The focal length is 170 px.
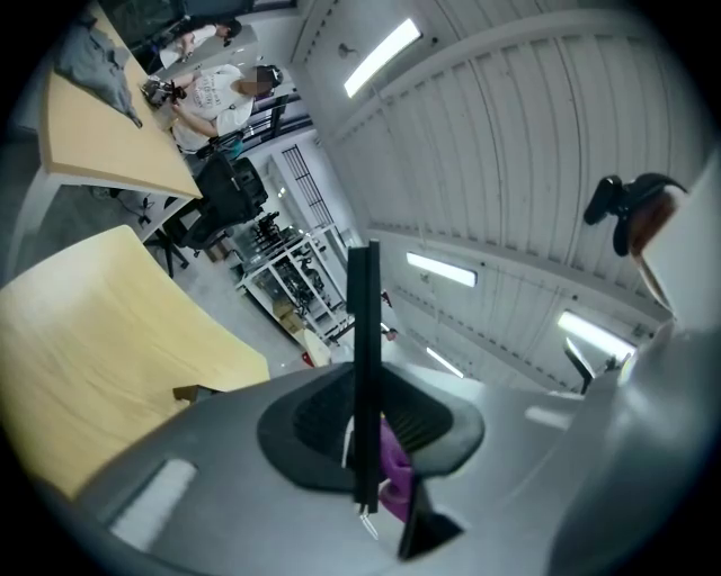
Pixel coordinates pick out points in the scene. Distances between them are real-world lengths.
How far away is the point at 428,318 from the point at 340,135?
13.623ft

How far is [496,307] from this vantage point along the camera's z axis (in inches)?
78.94

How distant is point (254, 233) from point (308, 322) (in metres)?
3.861

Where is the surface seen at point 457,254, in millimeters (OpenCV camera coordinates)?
(1301, -384, 2121)

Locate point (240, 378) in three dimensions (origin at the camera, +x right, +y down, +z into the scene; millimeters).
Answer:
(-323, 255, 359)

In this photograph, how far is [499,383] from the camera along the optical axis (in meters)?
2.683

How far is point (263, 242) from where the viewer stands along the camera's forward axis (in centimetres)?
483.0

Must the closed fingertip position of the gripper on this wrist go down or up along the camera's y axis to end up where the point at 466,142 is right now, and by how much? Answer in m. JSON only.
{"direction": "up", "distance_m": 1.359}

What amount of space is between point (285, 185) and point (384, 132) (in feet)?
21.868

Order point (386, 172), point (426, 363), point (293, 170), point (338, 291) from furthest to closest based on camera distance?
point (293, 170) > point (426, 363) > point (338, 291) > point (386, 172)

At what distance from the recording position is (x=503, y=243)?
1474 millimetres

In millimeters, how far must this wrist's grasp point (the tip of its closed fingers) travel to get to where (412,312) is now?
4460

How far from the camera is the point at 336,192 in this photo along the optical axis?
767.5 centimetres

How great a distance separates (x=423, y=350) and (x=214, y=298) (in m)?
4.966

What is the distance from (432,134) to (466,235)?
1.217m

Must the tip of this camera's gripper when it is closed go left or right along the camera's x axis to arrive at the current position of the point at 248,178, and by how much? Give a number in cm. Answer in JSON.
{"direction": "left", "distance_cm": 73.6}

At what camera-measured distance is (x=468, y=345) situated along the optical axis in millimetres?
3067

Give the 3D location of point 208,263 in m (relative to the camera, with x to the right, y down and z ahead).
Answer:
(-1.984, -0.249, 1.757)

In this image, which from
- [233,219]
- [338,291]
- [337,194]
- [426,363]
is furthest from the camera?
[337,194]

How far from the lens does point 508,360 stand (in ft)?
6.883

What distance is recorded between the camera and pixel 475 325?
2583 mm

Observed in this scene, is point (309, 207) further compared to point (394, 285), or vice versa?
point (309, 207)

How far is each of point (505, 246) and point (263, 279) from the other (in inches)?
137.35

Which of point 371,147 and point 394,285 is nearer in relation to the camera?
point 371,147

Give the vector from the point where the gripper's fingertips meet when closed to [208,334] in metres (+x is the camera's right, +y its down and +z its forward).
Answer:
(-0.417, 0.085, 0.243)

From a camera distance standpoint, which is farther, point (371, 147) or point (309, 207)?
point (309, 207)

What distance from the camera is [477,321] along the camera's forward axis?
8.233 feet
